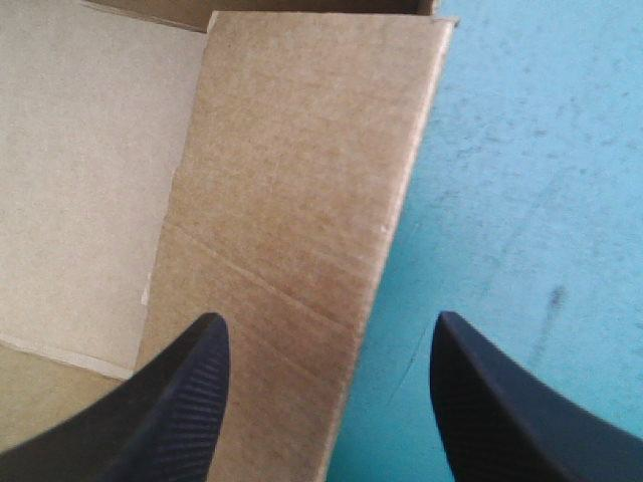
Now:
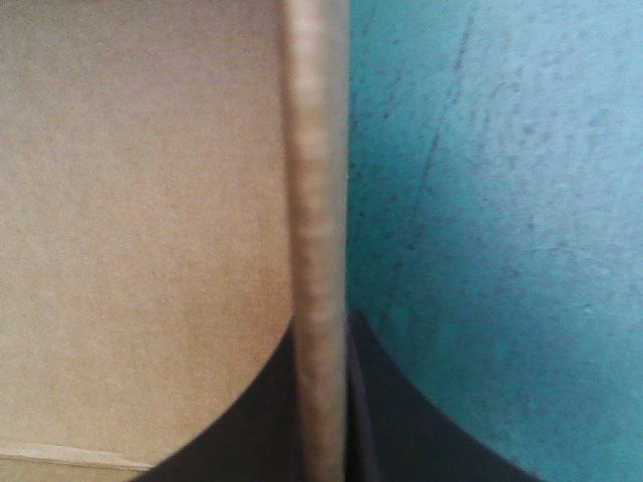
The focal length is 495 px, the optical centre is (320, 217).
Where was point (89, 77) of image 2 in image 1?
out of view
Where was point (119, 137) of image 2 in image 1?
out of view
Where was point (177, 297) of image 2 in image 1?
out of view
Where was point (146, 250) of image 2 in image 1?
out of view
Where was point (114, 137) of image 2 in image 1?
out of view
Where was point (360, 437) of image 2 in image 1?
on the gripper
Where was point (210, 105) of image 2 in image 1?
out of view
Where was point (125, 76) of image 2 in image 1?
out of view
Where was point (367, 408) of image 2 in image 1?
on the gripper
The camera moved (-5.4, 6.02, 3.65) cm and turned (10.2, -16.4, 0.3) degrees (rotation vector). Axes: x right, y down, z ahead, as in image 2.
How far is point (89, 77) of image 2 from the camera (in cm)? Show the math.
Match in image 1: out of view, so can't triangulate
Depth by eye ≈ 16.7 cm
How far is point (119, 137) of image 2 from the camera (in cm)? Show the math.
Match in image 1: out of view, so can't triangulate
Depth by eye ≈ 17.0 cm
